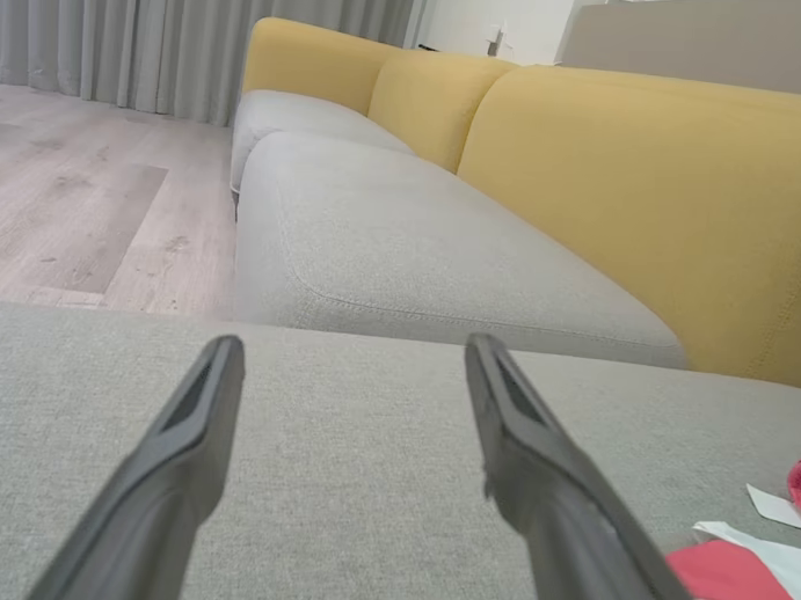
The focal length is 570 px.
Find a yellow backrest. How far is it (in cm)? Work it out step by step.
Position in the image: (682, 176)
Endpoints: (688, 356), (754, 89)
Size in pixels = sqrt((754 - 688)^2 + (356 - 89)^2) = 275 px
Actual size: about 41.3 cm
Depth = focal length * actual size / size in pixels = 570 * 41.3 / 275 = 85.6 cm
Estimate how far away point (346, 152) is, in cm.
130.1
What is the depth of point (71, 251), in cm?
135.7
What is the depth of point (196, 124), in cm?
328.6
